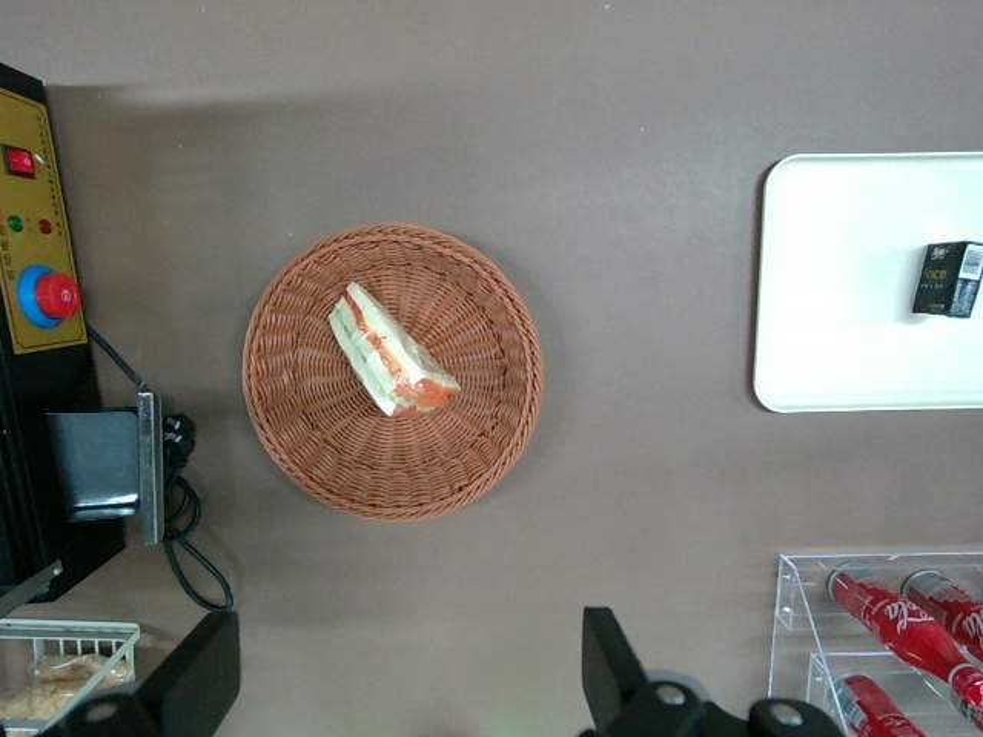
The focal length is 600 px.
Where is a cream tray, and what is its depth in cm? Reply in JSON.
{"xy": [830, 307], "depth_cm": 62.5}
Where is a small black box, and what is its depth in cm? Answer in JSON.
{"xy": [948, 280], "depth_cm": 58.4}
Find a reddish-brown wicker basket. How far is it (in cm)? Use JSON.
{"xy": [292, 430], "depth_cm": 60.2}
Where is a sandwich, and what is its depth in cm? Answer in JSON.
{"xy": [392, 353], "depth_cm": 52.8}
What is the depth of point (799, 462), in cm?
65.6
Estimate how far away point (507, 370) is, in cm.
60.8
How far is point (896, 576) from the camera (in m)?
0.68
